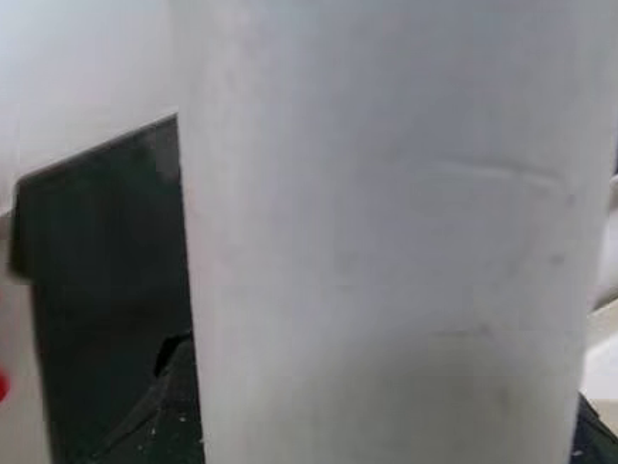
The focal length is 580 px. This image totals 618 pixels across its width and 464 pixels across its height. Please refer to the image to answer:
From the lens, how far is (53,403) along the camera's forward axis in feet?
0.994

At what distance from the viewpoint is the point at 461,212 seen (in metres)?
0.050

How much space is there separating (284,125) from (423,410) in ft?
0.092

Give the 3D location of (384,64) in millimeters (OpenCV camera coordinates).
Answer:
(6, -13, 47)

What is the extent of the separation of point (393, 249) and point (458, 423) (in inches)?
0.68

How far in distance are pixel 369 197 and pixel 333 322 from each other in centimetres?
1.1

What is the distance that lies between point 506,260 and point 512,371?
10 millimetres

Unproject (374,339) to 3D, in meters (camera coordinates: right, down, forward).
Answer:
(0.006, 0.010, 0.051)

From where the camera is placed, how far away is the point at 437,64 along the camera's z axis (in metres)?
0.047

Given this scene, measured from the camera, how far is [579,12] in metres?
0.048

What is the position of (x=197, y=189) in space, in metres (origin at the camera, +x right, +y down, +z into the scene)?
(-0.011, -0.004, 0.056)

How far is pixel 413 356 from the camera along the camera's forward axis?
2.00 inches

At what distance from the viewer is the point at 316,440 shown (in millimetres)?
52

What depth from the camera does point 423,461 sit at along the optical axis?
5.2cm

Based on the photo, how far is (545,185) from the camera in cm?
5.1

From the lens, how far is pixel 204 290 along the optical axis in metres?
0.057

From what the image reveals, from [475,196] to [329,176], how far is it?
12mm
